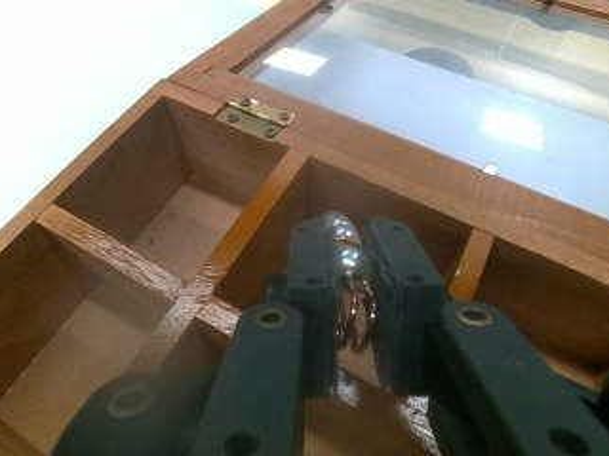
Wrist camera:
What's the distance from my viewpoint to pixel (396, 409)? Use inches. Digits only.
3.2
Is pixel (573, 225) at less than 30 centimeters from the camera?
yes
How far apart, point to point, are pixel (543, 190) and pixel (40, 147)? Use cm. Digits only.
24.4
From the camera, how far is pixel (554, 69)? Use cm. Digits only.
21.9
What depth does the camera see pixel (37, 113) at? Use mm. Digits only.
221
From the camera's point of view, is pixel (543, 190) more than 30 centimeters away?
no
